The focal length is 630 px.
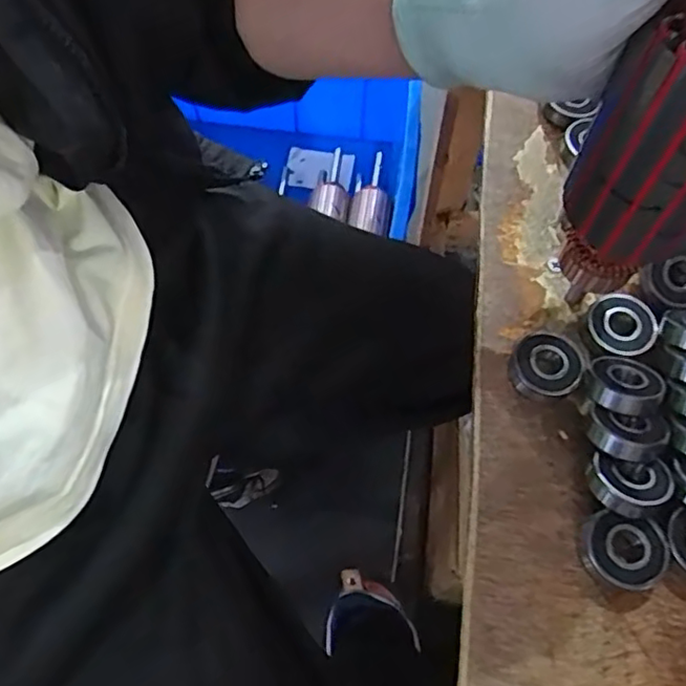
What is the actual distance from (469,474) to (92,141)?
211 millimetres

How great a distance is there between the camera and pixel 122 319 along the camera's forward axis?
35.0 centimetres

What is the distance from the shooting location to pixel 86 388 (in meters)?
0.31

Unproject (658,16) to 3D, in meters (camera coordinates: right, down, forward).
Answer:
(0.085, -0.088, 0.170)

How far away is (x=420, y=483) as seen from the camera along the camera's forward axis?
87.4cm

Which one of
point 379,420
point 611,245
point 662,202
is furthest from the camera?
point 379,420

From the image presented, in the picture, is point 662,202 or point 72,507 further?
point 72,507

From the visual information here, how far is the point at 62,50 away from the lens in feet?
0.76

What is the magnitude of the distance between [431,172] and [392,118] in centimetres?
13.9

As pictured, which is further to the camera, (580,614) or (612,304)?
(612,304)

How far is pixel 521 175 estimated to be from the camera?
0.34 m

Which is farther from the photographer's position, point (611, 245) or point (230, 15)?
point (230, 15)

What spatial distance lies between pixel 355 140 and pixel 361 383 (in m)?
0.42

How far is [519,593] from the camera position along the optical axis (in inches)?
9.62

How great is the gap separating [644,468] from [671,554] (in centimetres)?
3.3

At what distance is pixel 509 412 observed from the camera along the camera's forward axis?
0.916 feet

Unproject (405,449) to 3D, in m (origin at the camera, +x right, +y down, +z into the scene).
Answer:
(0.092, 0.158, 0.936)

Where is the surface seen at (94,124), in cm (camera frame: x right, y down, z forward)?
(-9.9, -8.8, 25.3)

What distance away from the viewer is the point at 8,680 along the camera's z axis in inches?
11.47

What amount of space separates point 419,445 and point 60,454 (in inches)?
25.82

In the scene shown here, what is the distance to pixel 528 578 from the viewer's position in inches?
9.71

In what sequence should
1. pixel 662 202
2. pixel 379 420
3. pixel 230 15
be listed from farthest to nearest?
1. pixel 379 420
2. pixel 230 15
3. pixel 662 202

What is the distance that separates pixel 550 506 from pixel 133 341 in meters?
0.23
